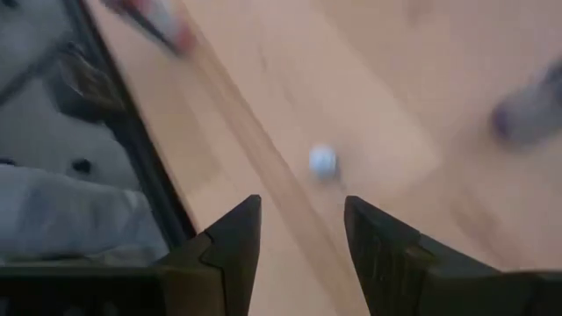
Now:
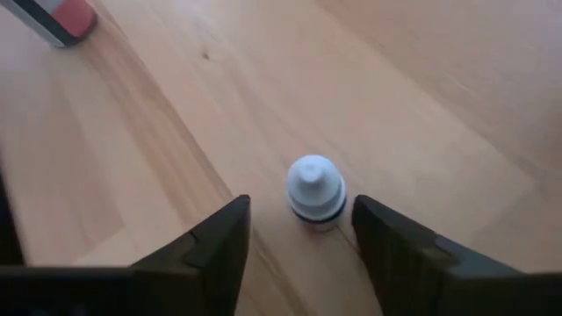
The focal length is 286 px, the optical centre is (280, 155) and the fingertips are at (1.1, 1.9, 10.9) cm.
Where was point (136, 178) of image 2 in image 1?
[229, 145]
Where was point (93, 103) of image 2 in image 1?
[198, 97]
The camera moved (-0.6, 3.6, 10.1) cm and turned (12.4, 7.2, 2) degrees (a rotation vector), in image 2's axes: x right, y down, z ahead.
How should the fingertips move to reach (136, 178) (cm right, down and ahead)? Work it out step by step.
Match in image 1: (229, 145)
Lens distortion: small
With the camera's turn undone = (229, 145) rotated by (-12.4, -7.2, -2) degrees = (190, 211)
Parallax in x = 190 - 136 = 54 px
Pixels from centre = 190 - 280 = -90 px
Depth = (focal length × move right - pixels from centre × move ahead) / parallax = (286 × (-0.6) - (-90) × 10.1) / 54 = (-171.6 - (-909)) / 54 = 737.4 / 54 = 13.7 cm
Right of the camera = (x - centre x) × depth / focal length = (136 - 280) × 13.7 / 286 = -6.9 cm
Down from the camera = (y - centre y) × depth / focal length = (178 - 155) × 13.7 / 286 = 1.1 cm
From the fingertips = (right, down, depth) - fingertips = (-6.9, 1.1, 13.7) - (1.1, 1.9, 10.9) = (-8.0, -0.8, 2.8) cm
Would closing now pinch that exact spot? no
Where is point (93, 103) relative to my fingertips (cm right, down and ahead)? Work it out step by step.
Match in image 1: (198, 97)
Lens distortion: small
With the camera's turn undone = (198, 97) rotated by (-12.4, -7.2, -2) degrees = (158, 162)
Parallax in x = 158 - 93 = 65 px
Pixels from centre = 158 - 280 = -122 px
Depth = (focal length × move right - pixels from centre × move ahead) / parallax = (286 × (-0.6) - (-122) × 10.1) / 65 = (-171.6 - (-1232.2)) / 65 = 1060.6 / 65 = 16.3 cm
Right of the camera = (x - centre x) × depth / focal length = (93 - 280) × 16.3 / 286 = -10.7 cm
Down from the camera = (y - centre y) × depth / focal length = (103 - 155) × 16.3 / 286 = -3.0 cm
From the fingertips = (right, down, depth) - fingertips = (-10.7, -3.0, 16.3) - (1.1, 1.9, 10.9) = (-11.8, -4.9, 5.4) cm
Would closing now pinch that exact spot? no
